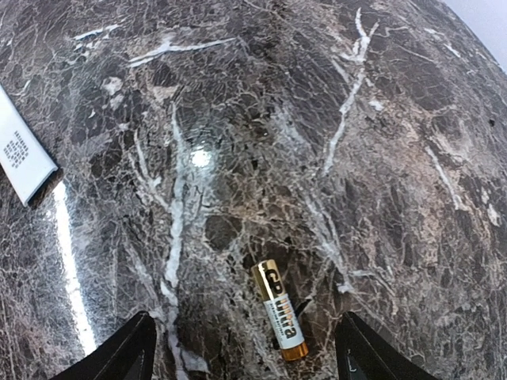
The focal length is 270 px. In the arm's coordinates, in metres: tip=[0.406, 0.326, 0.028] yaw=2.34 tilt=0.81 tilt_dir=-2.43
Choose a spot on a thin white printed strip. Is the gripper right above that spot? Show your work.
Thin white printed strip: pixel (27, 164)
Going straight down, the gripper lands at: (245, 324)
Offset right in the picture ≈ -0.123 m
Offset up in the picture ≈ 0.071 m
Picture right, in the arm's axes = (cos(yaw), sin(yaw)) = (cos(2.34), sin(2.34)) = (-0.696, 0.718)
Picture up, in the arm's axes = (-sin(yaw), cos(yaw)) = (-0.718, -0.696)
Move = offset right × picture right + offset up × picture up = -0.123 × (-0.696, 0.718) + 0.071 × (-0.718, -0.696) = (0.035, -0.138) m
Target = tip + move = (0.406, 0.326) + (0.035, -0.138) = (0.441, 0.188) m
Distance to move = √(0.035² + (-0.138)²) = 0.142 m
Lined up (within 0.02 m)? 0.142 ≥ 0.02, so no
